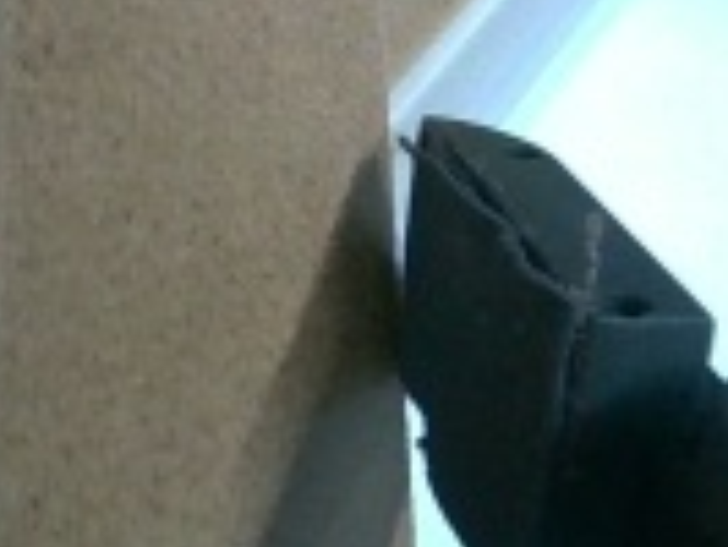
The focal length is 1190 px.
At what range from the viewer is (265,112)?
0.293 feet

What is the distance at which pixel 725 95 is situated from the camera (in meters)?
0.235

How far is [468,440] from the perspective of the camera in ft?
0.282

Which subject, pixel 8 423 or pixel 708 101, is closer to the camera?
pixel 8 423

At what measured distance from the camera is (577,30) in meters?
0.229

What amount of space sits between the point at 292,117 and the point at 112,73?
0.051 ft

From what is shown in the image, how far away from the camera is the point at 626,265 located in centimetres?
8.3

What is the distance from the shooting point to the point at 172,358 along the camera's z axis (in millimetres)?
80

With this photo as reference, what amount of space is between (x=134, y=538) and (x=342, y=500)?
1.7cm

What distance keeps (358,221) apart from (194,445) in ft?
0.077

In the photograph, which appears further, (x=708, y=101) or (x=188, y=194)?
(x=708, y=101)

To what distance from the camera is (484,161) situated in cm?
9.3

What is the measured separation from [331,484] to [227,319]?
1.4 cm

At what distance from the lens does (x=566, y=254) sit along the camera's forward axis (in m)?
0.083

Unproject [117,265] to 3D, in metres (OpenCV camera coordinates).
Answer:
(-0.017, -0.001, 0.079)

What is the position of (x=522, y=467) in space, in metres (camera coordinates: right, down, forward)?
(0.009, 0.012, 0.081)

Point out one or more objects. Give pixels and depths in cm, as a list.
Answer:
- stand leg [177,73]: 8.5 cm
